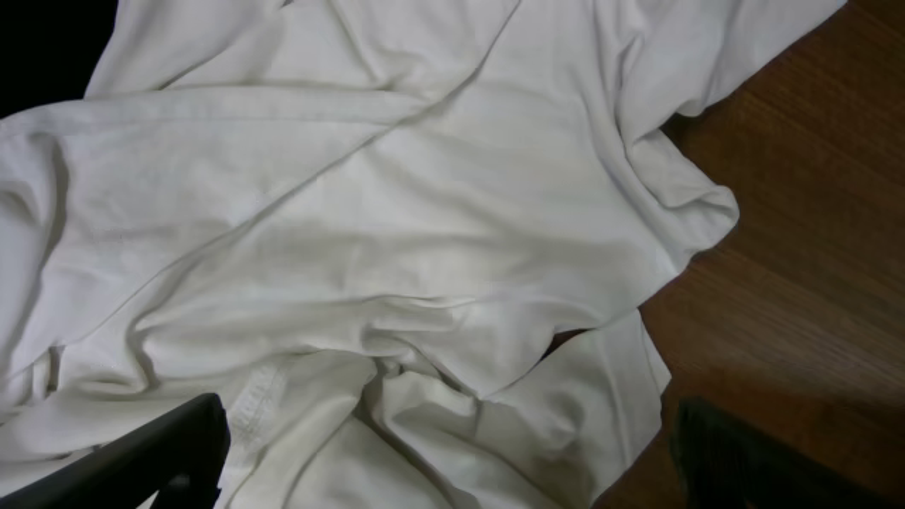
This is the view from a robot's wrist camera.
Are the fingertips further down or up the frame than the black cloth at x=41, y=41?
down
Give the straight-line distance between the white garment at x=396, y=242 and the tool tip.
~11.5 cm
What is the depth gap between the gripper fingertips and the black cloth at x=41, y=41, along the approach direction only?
~11.7 cm
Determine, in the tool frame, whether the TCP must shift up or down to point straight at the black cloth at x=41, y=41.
up
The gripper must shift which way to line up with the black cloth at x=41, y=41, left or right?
left
